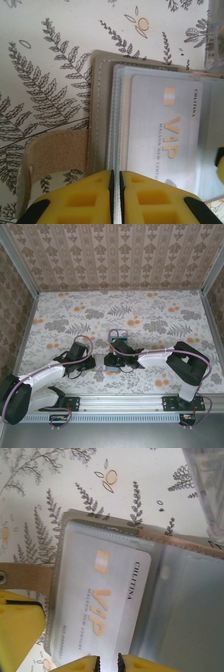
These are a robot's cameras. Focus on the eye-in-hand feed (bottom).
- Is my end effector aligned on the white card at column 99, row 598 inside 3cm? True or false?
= True
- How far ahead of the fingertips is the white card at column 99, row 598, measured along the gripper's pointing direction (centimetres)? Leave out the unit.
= 3.2
